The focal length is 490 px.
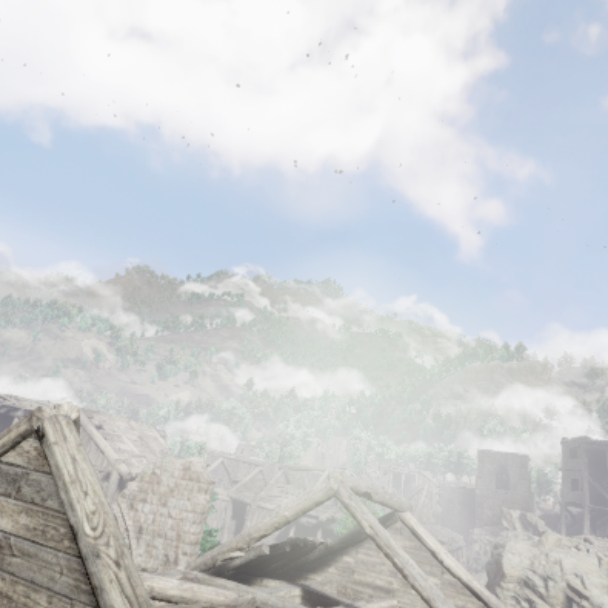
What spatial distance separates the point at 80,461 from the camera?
6696 mm

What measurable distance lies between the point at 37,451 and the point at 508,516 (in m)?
49.5

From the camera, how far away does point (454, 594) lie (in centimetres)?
1636

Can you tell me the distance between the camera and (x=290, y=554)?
17.5 meters

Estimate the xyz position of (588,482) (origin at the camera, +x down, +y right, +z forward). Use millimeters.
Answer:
(16177, 26657, 46818)

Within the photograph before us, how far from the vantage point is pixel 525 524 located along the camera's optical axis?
152ft

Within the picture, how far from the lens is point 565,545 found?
26.5m

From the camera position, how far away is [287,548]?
16119 millimetres

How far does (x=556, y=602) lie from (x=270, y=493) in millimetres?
27135

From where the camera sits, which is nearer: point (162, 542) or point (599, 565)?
point (162, 542)

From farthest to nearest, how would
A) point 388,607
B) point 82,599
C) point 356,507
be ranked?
point 388,607 > point 356,507 > point 82,599

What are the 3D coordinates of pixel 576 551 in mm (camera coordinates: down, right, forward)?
(11582, 13132, 24572)

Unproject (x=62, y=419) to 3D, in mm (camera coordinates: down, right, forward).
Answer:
(1478, -3215, 7155)

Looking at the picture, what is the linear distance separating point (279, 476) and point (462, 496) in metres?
27.6

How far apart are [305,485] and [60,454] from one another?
5669 centimetres

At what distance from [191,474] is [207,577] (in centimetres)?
375

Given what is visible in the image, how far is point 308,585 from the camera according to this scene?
16.5 m

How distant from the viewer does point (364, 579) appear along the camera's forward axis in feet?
58.5

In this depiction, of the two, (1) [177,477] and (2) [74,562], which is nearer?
(2) [74,562]

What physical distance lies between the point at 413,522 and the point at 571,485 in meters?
38.7

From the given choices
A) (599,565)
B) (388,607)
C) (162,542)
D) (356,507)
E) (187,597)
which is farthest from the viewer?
(599,565)

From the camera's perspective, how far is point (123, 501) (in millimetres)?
18674

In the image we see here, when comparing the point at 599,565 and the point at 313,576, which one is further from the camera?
the point at 599,565
